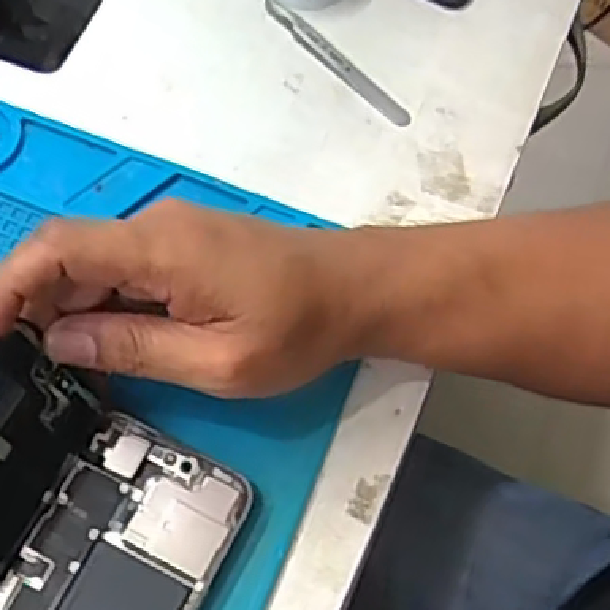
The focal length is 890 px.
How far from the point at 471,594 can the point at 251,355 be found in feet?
0.96

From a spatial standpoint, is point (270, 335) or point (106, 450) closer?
point (270, 335)

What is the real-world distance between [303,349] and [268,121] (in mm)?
177

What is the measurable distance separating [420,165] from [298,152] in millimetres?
63

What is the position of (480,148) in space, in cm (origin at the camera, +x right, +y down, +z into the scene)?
(9.1, -8.1, 47.1)

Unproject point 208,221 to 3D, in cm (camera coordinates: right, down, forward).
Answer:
(-3.6, -3.0, 32.3)

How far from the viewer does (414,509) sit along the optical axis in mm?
565

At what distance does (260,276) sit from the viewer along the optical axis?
1.059 feet

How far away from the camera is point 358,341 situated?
35.8 centimetres

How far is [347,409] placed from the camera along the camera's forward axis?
0.40 metres

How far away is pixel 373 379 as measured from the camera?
40.6cm

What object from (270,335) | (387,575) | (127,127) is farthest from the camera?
(387,575)

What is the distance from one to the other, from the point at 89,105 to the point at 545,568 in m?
0.38

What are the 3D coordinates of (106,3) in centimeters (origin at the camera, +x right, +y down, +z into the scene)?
(-11.2, -16.9, 49.7)

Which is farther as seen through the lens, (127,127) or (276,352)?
(127,127)

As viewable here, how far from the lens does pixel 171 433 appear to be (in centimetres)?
37.9

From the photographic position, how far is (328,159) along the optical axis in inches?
18.30

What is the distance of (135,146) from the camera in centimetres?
46.0

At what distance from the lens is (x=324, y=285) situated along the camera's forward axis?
34.0cm

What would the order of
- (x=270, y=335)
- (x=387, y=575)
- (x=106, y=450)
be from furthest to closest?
(x=387, y=575) → (x=106, y=450) → (x=270, y=335)

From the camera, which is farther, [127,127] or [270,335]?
[127,127]

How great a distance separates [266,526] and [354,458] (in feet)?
0.17
